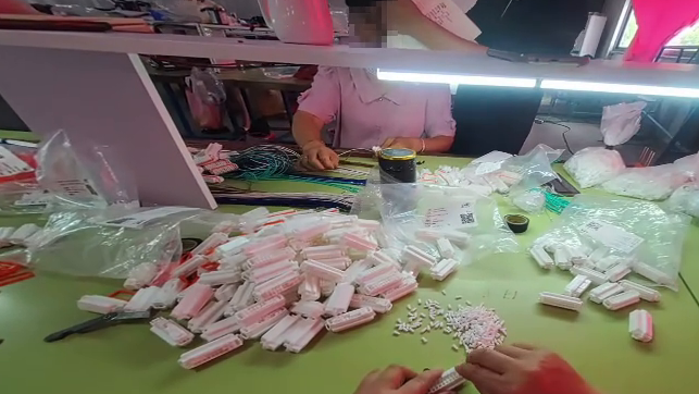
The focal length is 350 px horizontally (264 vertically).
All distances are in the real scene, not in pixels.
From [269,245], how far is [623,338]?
474mm

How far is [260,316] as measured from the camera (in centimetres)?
43.8

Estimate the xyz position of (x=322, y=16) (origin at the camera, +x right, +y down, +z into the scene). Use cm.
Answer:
(-2.4, -32.3, 58.4)

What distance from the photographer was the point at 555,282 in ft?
1.492

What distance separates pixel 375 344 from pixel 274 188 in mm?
553

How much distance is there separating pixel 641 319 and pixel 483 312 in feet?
0.667

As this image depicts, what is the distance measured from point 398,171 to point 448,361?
15.96 inches

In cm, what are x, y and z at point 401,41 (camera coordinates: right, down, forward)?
(14.0, -50.3, 97.9)

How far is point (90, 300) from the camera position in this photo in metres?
0.528

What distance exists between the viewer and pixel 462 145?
46.26 inches

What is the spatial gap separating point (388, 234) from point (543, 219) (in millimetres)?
325

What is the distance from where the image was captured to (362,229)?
0.544 metres

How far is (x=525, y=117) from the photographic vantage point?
1.147 m

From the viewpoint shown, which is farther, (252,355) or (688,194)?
(688,194)

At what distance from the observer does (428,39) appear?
0.950 meters

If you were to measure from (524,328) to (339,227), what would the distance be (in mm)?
319

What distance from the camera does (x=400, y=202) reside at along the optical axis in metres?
0.591

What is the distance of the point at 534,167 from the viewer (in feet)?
2.199

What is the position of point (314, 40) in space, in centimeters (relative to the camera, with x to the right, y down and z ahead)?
(-3.7, -28.3, 58.7)
